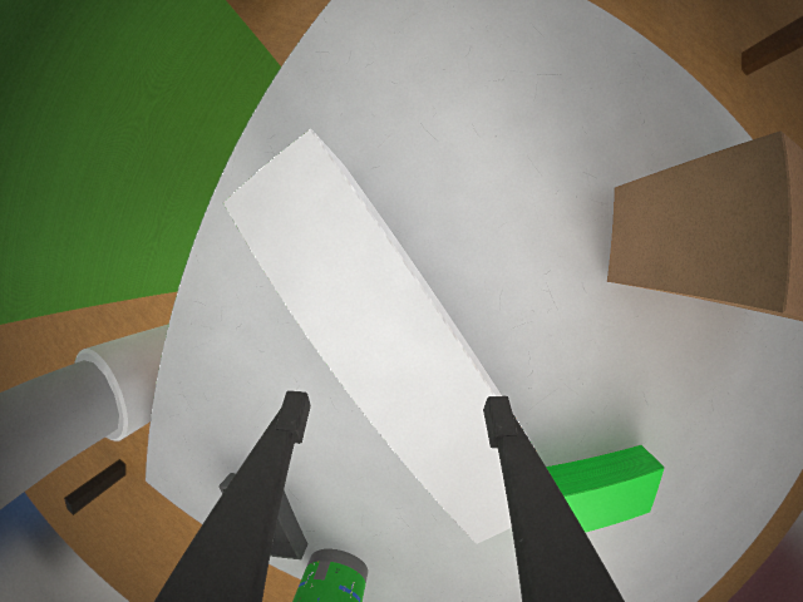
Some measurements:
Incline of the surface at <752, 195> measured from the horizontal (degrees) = 90
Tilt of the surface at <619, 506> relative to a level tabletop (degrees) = 0
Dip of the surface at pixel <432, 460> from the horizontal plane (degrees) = 0
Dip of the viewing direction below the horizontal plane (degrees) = 82
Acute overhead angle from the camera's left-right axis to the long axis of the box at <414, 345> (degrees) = 55
